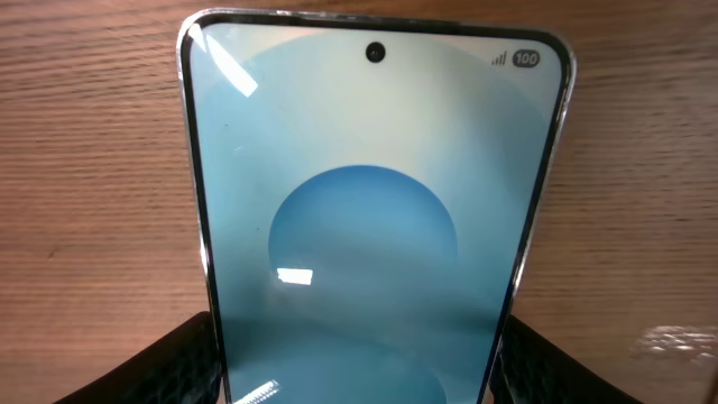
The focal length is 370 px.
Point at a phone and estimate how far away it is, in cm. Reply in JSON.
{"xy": [375, 122], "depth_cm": 6.8}
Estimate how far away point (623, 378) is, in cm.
14.8
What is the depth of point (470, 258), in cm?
7.8
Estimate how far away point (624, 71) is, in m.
0.105
